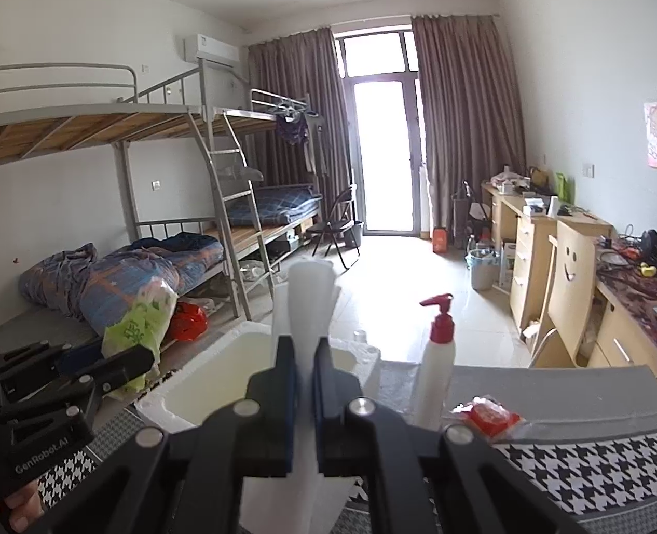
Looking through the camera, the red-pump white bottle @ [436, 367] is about 33 cm away.
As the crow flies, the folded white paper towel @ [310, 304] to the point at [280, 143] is 410 cm.
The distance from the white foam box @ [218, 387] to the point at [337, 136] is 367 cm.
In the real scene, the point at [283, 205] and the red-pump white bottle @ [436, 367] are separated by 319 cm, point to point.
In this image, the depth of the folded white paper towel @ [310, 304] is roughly 11 cm.
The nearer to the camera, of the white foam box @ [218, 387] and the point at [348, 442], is the point at [348, 442].
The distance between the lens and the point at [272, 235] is 281 cm.
